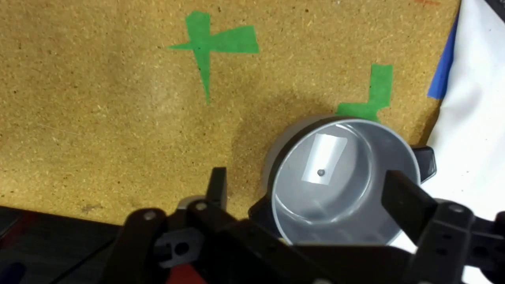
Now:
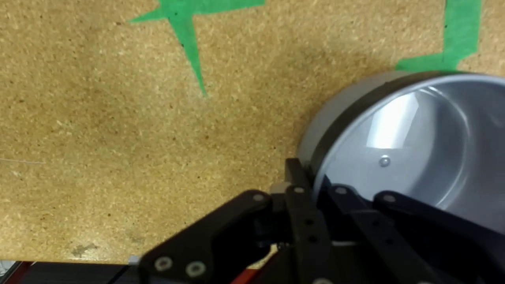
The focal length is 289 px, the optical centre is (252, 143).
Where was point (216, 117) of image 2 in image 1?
[213, 121]
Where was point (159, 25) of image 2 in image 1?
[186, 53]
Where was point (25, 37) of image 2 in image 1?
[91, 44]
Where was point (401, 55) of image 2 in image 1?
[341, 100]
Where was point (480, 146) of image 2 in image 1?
[384, 166]
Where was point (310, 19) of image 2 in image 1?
[286, 67]
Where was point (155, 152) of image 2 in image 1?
[165, 139]
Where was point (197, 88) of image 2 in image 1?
[204, 99]
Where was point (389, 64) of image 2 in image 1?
[333, 104]
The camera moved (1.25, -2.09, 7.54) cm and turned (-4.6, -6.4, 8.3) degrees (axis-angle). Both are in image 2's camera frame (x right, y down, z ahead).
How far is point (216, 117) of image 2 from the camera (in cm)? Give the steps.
Same point in image 1: (213, 121)
Lens distortion: small
Without the rotation = (213, 121) rotated by (4.6, 6.4, -8.3) degrees = (241, 101)
Disparity in x = 241 − 216 = 25 px
Pixels from centre = 241 − 252 = -11 px
Depth = (focal length × move right − pixels from centre × move ahead) ÷ disparity = (289 × 1.25 − (-11) × 7.54) ÷ 25 = (361.25 − (-82.94)) ÷ 25 = 444.19 ÷ 25 = 17.8 cm
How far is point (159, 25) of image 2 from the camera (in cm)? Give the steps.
Same point in image 1: (186, 53)
Lens distortion: small
Without the rotation = (186, 53) rotated by (4.6, 6.4, -8.3) degrees = (204, 38)
Disparity in x = 204 − 159 = 45 px
Pixels from centre = 204 − 252 = -48 px
Depth = (focal length × move right − pixels from centre × move ahead) ÷ disparity = (289 × 1.25 − (-48) × 7.54) ÷ 45 = (361.25 − (-361.92)) ÷ 45 = 723.17 ÷ 45 = 16.1 cm
